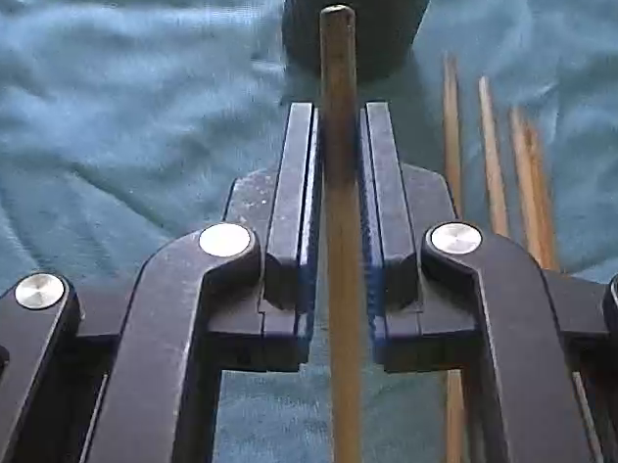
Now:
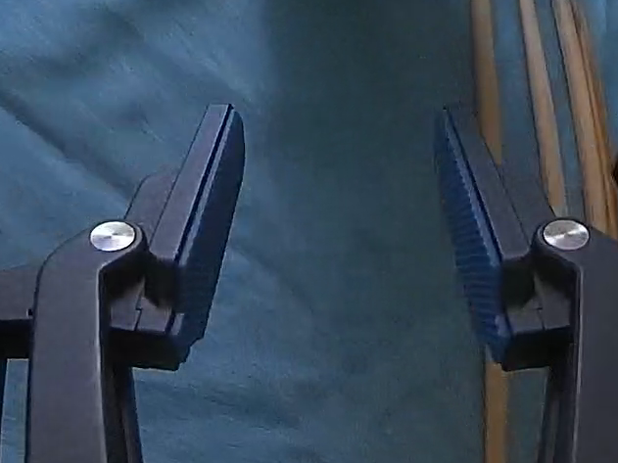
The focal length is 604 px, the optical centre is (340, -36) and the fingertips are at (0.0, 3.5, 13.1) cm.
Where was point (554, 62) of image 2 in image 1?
[508, 165]
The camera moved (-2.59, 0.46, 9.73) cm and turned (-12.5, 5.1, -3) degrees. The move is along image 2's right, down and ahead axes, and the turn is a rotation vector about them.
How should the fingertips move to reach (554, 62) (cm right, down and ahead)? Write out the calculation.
Match in image 1: (508, 165)
Lens distortion: large, but it mostly cancels out here
Corrected for the turn = (508, 165) rotated by (12.5, -5.1, 3) degrees = (438, 31)
Parallax in x = 438 − 554 = -116 px
Pixels from centre = 438 − 340 = 98 px
Depth = (focal length × move right − pixels from centre × move ahead) ÷ parallax = (604 × (-2.59) − 98 × 9.73) ÷ (-116) = (-1564.36 − 953.54) ÷ (-116) = -2517.9 ÷ (-116) = 21.7 cm
Right of the camera ≈ 8.1 cm
Down from the camera ≈ 3.7 cm
Offset = (right, down, depth) − fingertips = (8.1, 3.7, 21.7) − (0.0, 3.5, 13.1) = (8.1, 0.2, 8.6) cm
Between the fingers? no
